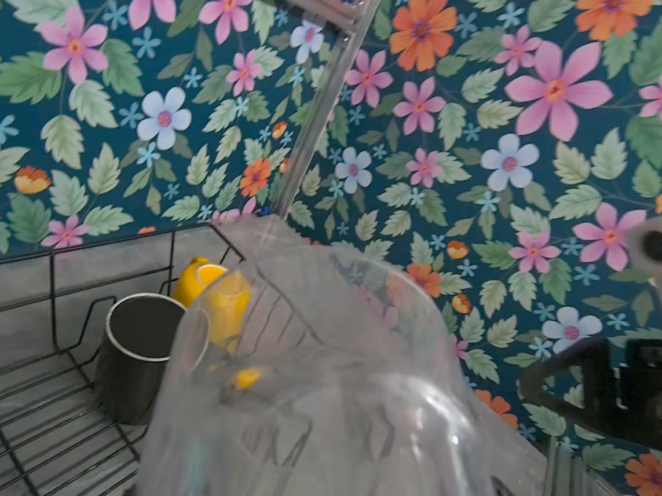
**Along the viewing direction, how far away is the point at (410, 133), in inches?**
It's 30.3 in away.

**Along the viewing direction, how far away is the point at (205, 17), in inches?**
It's 21.5 in away.

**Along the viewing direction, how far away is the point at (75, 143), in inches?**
It's 19.7 in away.

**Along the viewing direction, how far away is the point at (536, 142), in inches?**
It's 26.0 in away.

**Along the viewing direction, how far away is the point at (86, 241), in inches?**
It's 23.1 in away.

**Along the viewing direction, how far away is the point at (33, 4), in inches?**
It's 15.6 in away.

